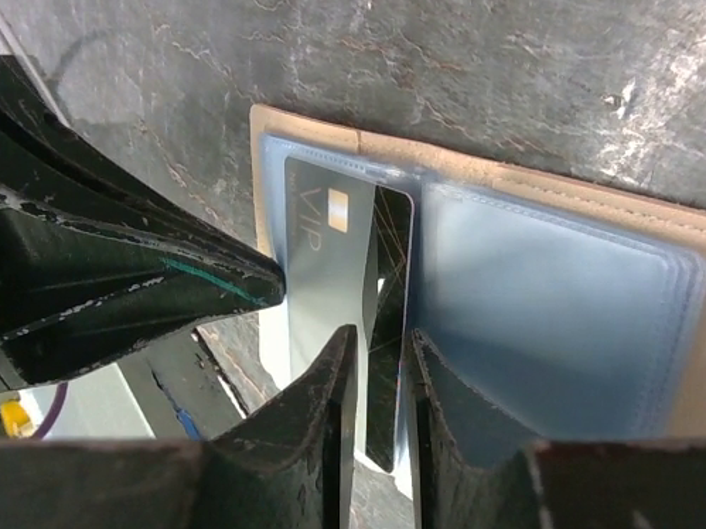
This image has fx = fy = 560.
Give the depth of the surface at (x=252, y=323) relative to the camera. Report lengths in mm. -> About 231 millimeters.
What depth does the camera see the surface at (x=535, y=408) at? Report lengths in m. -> About 0.124 meters.
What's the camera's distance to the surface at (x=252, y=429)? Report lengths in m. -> About 0.082 meters.
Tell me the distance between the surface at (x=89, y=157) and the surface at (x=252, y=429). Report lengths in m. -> About 0.109 meters.
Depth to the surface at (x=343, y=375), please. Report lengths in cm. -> About 10.8 centimeters.
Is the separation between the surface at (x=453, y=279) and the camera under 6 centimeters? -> No.
